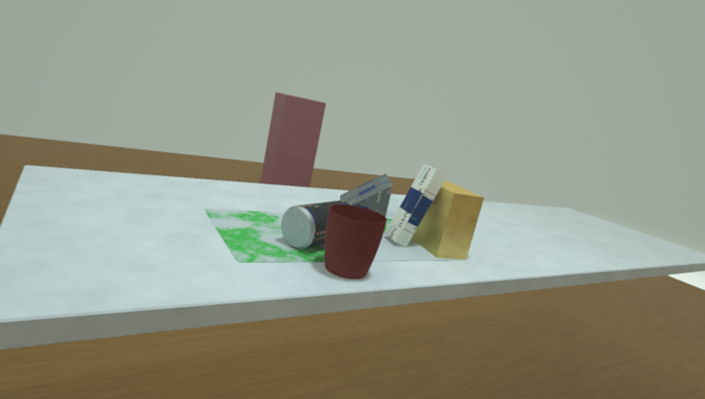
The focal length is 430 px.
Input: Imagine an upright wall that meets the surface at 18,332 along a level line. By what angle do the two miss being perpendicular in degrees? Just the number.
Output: 90
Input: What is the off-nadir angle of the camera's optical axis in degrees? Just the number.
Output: 77
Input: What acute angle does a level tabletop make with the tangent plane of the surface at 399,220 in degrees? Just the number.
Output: 72
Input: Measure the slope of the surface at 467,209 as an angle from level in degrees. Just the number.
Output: 90
